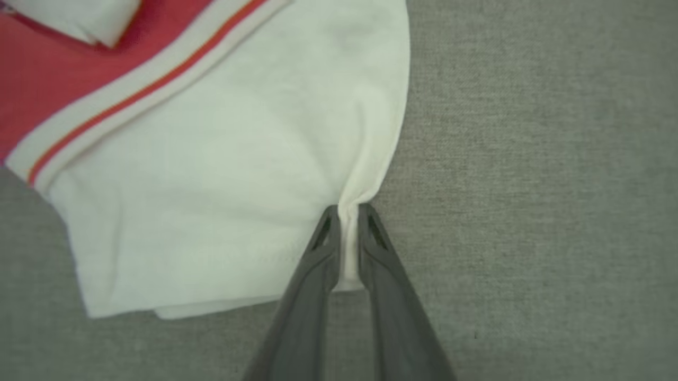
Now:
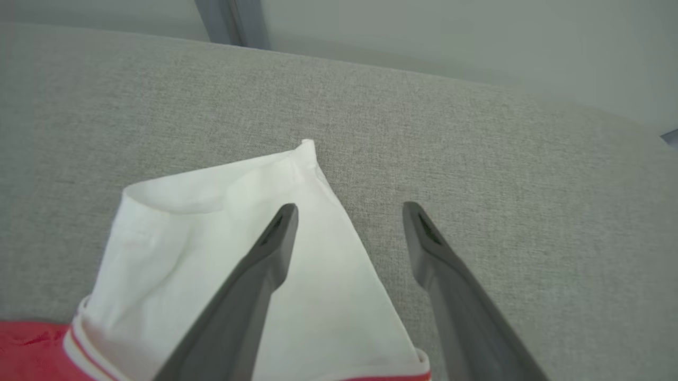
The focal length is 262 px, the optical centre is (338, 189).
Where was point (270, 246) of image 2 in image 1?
on the gripper
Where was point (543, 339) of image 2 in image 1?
out of view
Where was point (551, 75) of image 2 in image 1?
out of view
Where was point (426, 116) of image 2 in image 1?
out of view
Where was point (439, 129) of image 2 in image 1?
out of view
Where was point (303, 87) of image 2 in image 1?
out of view
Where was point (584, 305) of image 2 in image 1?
out of view
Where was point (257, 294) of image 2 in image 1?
on the gripper
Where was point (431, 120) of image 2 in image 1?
out of view
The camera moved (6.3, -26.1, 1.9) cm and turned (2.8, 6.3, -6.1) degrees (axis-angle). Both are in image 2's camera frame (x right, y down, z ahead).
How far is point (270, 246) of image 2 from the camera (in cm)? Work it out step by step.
In image 1: it moves with the camera, so can't triangulate
Depth ≈ 8.1 cm
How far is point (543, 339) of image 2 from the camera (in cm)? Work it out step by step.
In image 1: out of view, so can't triangulate
Depth ≈ 15.1 cm
